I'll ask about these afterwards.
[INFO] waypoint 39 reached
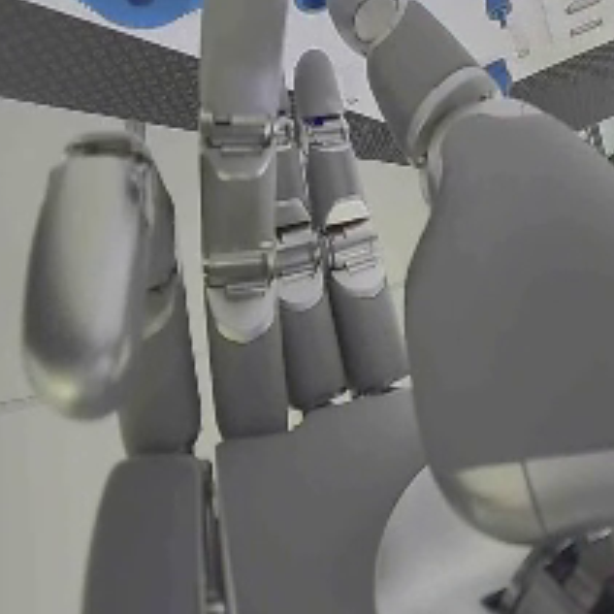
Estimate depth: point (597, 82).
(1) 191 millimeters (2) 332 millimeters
(2) 332 millimeters
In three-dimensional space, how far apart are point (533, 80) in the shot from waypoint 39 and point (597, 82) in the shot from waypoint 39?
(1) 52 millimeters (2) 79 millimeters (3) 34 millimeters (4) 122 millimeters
(4) 122 millimeters
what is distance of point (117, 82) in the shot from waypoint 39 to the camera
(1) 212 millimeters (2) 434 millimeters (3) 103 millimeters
(1) 212 millimeters
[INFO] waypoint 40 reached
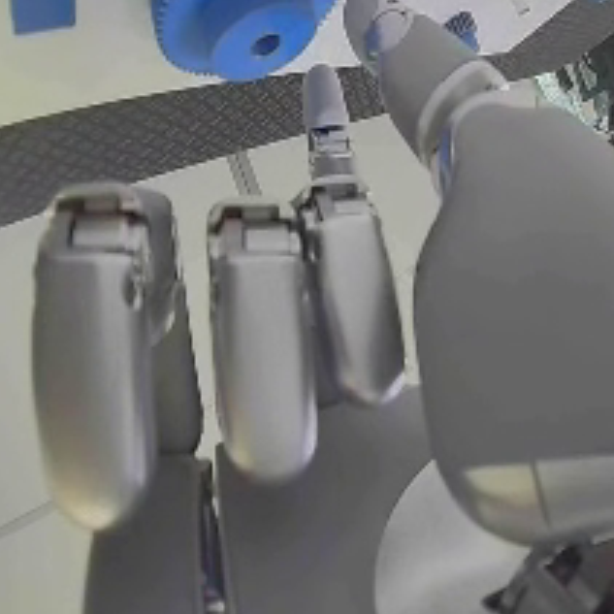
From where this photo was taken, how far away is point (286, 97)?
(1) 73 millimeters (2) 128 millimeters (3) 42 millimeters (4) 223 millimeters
(4) 223 millimeters
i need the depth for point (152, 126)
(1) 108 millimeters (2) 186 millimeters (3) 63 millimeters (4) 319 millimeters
(2) 186 millimeters
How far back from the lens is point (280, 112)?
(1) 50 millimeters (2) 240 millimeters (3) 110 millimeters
(2) 240 millimeters
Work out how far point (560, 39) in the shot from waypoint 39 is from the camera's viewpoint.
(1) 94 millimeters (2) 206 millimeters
(2) 206 millimeters
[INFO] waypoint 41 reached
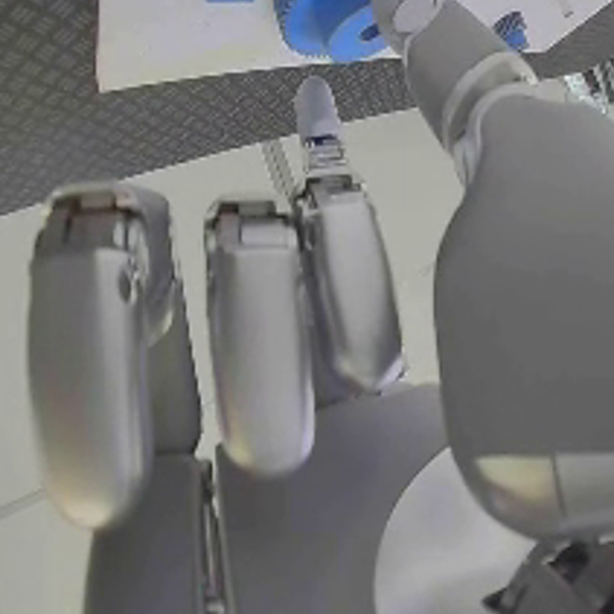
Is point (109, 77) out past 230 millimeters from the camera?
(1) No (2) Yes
(1) No
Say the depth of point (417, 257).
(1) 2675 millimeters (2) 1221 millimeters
(2) 1221 millimeters
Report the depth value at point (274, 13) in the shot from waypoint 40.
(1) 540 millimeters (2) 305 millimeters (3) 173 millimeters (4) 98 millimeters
(4) 98 millimeters
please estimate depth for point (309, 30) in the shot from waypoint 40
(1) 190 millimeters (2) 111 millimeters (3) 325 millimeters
(2) 111 millimeters
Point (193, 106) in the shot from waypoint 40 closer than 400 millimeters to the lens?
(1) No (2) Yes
(2) Yes
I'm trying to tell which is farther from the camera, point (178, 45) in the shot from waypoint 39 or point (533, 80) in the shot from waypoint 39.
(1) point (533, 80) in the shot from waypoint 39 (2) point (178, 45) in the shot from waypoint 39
(1) point (533, 80) in the shot from waypoint 39
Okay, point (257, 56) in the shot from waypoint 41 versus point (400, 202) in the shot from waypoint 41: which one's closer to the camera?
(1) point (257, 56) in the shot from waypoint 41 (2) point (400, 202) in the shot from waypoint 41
(1) point (257, 56) in the shot from waypoint 41
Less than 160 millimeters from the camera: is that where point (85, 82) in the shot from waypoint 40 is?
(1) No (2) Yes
(2) Yes
